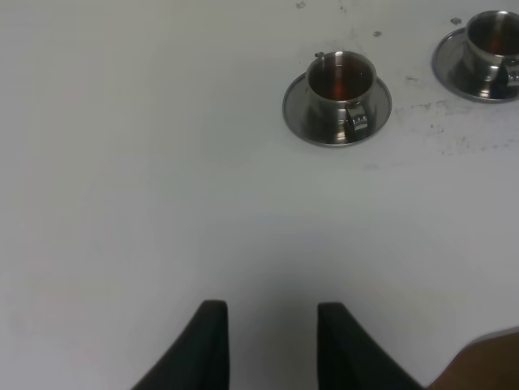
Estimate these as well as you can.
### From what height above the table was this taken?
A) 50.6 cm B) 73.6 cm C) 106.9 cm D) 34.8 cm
D

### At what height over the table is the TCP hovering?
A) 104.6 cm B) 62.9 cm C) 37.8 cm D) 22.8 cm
D

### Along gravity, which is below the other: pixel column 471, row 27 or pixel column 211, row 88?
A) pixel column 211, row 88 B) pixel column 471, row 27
A

